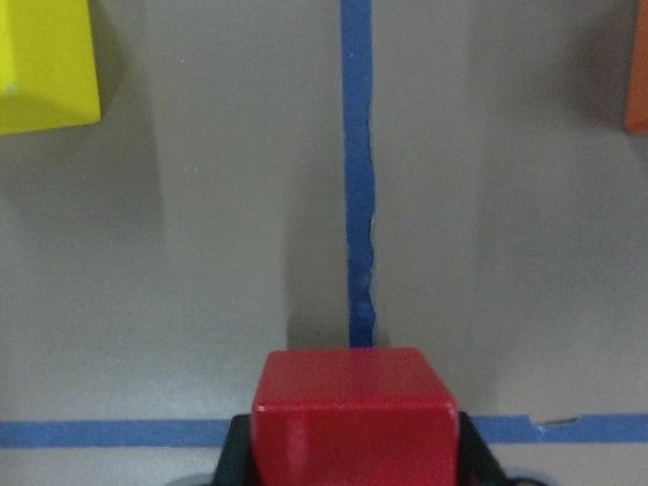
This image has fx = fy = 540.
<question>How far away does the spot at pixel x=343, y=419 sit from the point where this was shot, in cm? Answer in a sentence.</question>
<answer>The camera sees the spot at pixel x=343, y=419 at a depth of 13.2 centimetres.</answer>
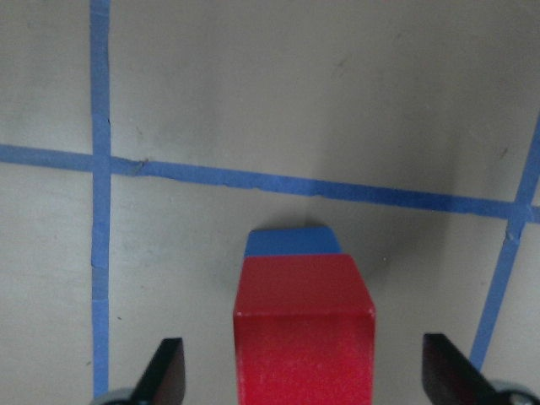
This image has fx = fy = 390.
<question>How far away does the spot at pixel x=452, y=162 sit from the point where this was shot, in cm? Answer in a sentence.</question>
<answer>The camera sees the spot at pixel x=452, y=162 at a depth of 21.5 centimetres.</answer>
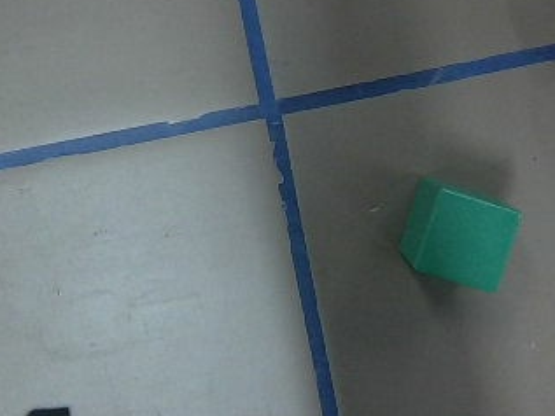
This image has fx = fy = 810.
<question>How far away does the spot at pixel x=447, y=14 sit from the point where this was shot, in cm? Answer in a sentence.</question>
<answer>The camera sees the spot at pixel x=447, y=14 at a depth of 48.6 centimetres.</answer>
